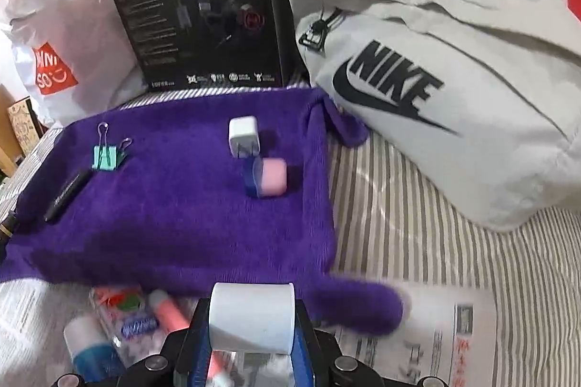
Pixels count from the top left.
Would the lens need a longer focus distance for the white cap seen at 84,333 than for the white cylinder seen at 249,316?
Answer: Yes
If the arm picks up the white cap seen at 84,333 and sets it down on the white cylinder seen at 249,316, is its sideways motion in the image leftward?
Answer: No
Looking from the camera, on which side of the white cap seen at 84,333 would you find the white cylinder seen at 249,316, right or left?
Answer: Right
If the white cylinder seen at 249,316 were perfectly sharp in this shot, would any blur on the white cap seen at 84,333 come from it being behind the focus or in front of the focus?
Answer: Behind the focus
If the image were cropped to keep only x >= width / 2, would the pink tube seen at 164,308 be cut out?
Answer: Yes
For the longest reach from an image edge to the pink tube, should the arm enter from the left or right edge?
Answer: Right
